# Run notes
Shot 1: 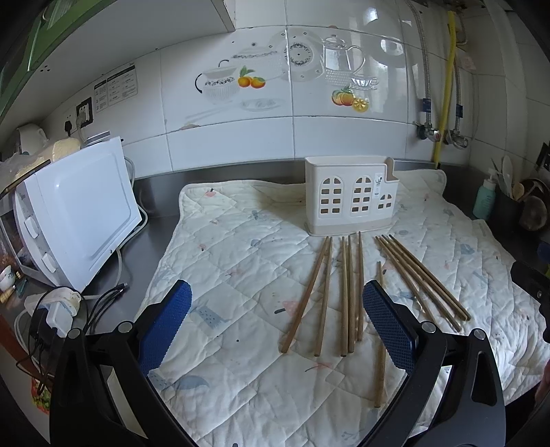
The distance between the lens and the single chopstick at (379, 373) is 16.7 centimetres.
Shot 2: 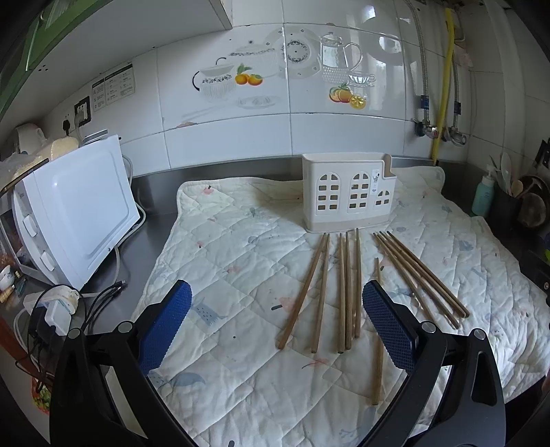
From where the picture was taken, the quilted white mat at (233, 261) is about 34.9 centimetres away.
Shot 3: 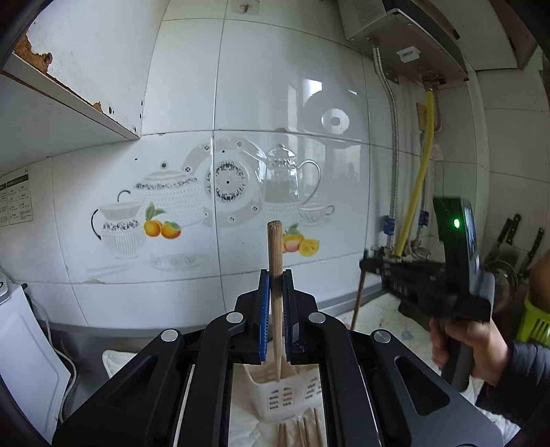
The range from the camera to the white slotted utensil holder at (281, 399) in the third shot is 23.8 centimetres.
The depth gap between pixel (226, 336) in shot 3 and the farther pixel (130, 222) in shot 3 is 22.5 centimetres.
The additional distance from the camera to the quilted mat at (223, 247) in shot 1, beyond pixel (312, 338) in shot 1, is 16.9 centimetres.
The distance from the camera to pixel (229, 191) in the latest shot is 34.1 centimetres.
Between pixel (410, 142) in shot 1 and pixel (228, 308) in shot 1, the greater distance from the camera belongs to pixel (410, 142) in shot 1.
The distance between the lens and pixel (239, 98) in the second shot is 44.1 centimetres.
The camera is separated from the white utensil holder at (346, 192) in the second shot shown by 37.1 centimetres.
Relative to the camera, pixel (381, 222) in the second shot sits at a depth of 41.9 centimetres.
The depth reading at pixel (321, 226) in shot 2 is 40.4 centimetres.
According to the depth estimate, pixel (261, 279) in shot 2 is 30.8 centimetres from the camera.
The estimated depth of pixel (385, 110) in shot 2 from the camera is 45.8 centimetres.
